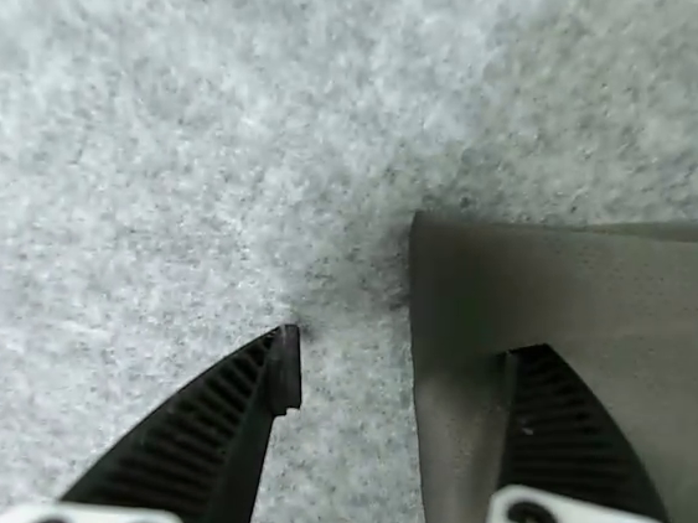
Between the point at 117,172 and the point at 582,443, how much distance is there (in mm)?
98

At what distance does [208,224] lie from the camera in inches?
4.68

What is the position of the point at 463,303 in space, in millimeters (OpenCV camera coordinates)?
(23, 8, 116)

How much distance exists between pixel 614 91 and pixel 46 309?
0.418 feet

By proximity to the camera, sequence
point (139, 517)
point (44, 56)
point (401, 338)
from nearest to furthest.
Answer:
1. point (139, 517)
2. point (44, 56)
3. point (401, 338)

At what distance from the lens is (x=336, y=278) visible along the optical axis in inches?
4.93

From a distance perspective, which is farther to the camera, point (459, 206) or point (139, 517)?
point (459, 206)

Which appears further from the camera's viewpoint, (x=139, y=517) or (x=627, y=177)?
(x=627, y=177)

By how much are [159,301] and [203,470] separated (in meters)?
0.050

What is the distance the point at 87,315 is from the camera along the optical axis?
0.127 meters

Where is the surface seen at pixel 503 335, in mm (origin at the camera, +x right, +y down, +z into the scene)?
(32, 15, 120)

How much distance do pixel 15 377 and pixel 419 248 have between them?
0.331 ft

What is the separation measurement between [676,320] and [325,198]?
7.7 cm

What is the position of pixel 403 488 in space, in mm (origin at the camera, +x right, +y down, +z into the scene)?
(14, 60, 151)

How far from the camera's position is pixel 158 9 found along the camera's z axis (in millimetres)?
102

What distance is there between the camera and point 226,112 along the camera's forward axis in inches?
4.36

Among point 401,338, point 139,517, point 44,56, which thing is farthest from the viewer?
point 401,338

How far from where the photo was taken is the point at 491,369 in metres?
0.122

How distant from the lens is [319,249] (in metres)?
0.122

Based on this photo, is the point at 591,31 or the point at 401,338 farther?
the point at 401,338

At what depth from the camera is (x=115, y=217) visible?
0.385 ft

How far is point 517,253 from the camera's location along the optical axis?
11.3 cm

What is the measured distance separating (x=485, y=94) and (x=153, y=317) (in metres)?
0.086
